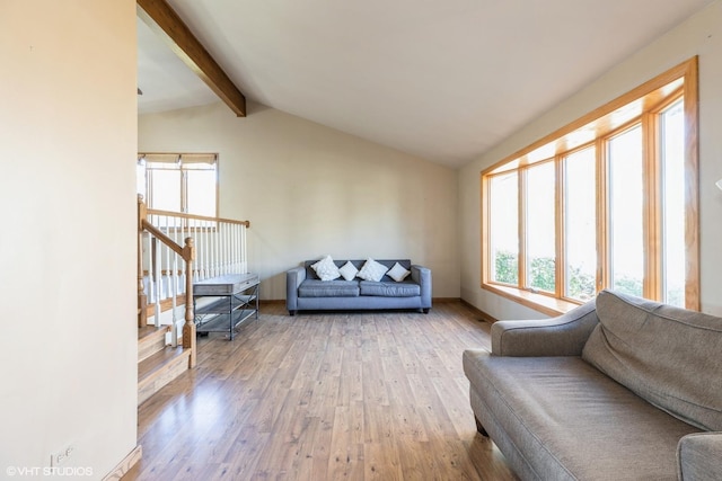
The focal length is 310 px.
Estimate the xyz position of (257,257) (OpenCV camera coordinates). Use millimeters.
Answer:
(-1844, 302, 5465)

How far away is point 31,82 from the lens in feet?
3.55

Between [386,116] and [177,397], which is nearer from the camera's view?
[177,397]

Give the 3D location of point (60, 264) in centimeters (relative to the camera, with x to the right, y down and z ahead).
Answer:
(-117, 9, 120)

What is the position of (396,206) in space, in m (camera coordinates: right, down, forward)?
(0.64, -0.61, 5.55)

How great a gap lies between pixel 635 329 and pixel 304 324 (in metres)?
3.47

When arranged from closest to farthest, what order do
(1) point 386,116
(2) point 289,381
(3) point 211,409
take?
1. (3) point 211,409
2. (2) point 289,381
3. (1) point 386,116

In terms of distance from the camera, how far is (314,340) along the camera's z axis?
11.5 ft

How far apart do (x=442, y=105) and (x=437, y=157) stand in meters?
1.88

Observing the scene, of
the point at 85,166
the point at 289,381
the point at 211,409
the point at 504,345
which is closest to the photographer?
the point at 85,166

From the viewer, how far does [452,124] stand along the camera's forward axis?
3.70m

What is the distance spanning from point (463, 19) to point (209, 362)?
3.49 metres

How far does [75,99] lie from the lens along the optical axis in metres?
1.26

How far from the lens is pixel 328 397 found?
2.24 metres

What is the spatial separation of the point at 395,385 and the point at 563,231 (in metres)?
2.33

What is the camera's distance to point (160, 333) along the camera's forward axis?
264cm

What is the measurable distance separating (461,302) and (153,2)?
5.52m

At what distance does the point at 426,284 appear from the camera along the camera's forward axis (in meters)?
4.66

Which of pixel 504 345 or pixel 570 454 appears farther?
pixel 504 345

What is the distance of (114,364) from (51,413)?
0.32 m

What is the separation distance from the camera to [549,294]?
3.36 meters

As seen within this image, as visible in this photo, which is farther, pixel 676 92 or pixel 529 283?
pixel 529 283

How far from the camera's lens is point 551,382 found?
4.75ft
